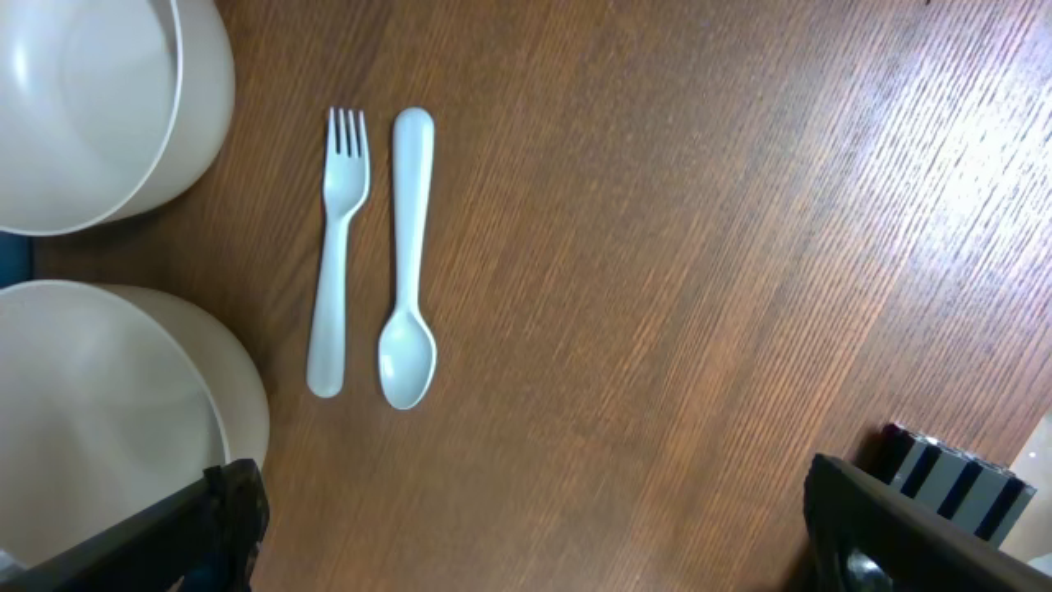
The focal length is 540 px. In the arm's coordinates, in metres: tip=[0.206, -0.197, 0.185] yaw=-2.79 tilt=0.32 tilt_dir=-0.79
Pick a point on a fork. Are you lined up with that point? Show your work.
Fork: at (346, 188)
Going straight down, the gripper lands at: (572, 308)
Error right in the image: about -0.124 m
Error up in the image: about 0.063 m
Image right, in the arm's axes = (cos(yaw), sin(yaw)) = (cos(-2.79), sin(-2.79)) = (-0.939, -0.344)
Image up, in the arm's axes = (-sin(yaw), cos(yaw)) = (0.344, -0.939)
Move = error right * image right + error up * image up = -0.124 * (-0.939, -0.344) + 0.063 * (0.344, -0.939) = (0.138, -0.017) m
Goal = tip + move = (0.206, -0.197) + (0.138, -0.017) = (0.344, -0.214) m
Distance to move = sqrt(0.138^2 + (-0.017)^2) = 0.139 m
Lined up (within 0.02 m)? 0.139 >= 0.02, so no
